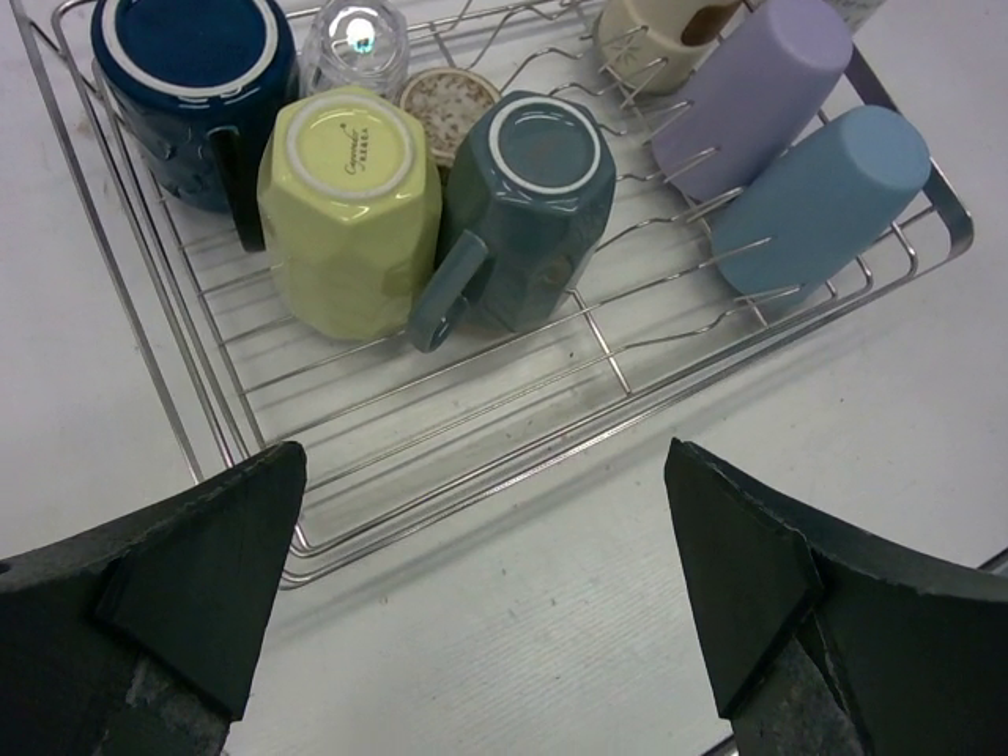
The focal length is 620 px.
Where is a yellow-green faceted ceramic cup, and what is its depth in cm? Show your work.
Pixel: (348, 174)
Endpoints: (262, 213), (440, 213)
Span in the image = 440 - 262 = 178 px
Real span ≈ 7.2 cm
Distance from the camera = focal length · real span / span in the image = 620 · 7.2 / 178 = 25.1 cm
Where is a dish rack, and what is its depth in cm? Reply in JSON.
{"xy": [415, 437], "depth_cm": 34.9}
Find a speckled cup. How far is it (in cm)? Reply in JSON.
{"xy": [446, 98], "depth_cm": 33.7}
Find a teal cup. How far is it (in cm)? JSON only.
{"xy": [529, 189], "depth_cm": 24.6}
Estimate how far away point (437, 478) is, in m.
0.346
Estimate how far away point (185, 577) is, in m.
0.096
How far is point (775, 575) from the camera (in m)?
0.091
